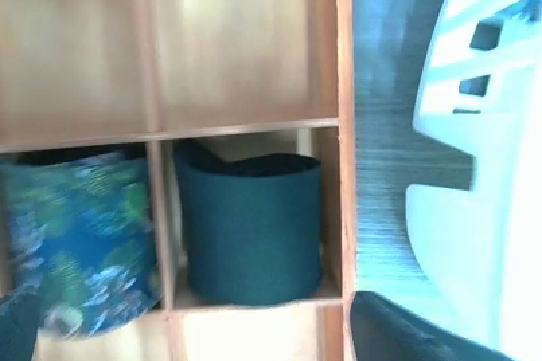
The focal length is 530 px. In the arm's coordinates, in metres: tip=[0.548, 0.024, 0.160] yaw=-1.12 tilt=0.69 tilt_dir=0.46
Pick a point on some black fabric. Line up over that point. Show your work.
Black fabric: at (252, 212)
Spot straight below the gripper: (204, 238)
Offset right in the picture ≈ 0.020 m
Offset up in the picture ≈ 0.014 m
Picture right, in the arm's axes = (cos(yaw), sin(yaw)) = (cos(-1.12), sin(-1.12)) = (0.436, -0.900)
Picture up, in the arm's axes = (-sin(yaw), cos(yaw)) = (0.900, 0.436)
Move = offset right · picture right + offset up · picture up = 0.020 · (0.436, -0.900) + 0.014 · (0.900, 0.436) = (0.021, -0.012) m
Goal = tip + move = (0.548, 0.024) + (0.021, -0.012) = (0.569, 0.012) m
Distance to move = √(0.021² + (-0.012)²) = 0.024 m
Lined up to begin with (within 0.02 m)? 0.024 ≥ 0.02, so no
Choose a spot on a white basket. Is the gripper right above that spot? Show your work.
White basket: at (521, 250)
Spot straight below the gripper: (204, 238)
Offset right in the picture ≈ 0.080 m
Offset up in the picture ≈ 0.018 m (as if seen from straight overhead; perspective puts the point's pixel below the landing spot)
Picture right, in the arm's axes = (cos(yaw), sin(yaw)) = (cos(-1.12), sin(-1.12)) = (0.436, -0.900)
Picture up, in the arm's axes = (-sin(yaw), cos(yaw)) = (0.900, 0.436)
Move = offset right · picture right + offset up · picture up = 0.080 · (0.436, -0.900) + 0.018 · (0.900, 0.436) = (0.051, -0.064) m
Goal = tip + move = (0.548, 0.024) + (0.051, -0.064) = (0.599, -0.040) m
Distance to move = √(0.051² + (-0.064)²) = 0.082 m
Lined up (within 0.02 m)? 0.082 ≥ 0.02, so no
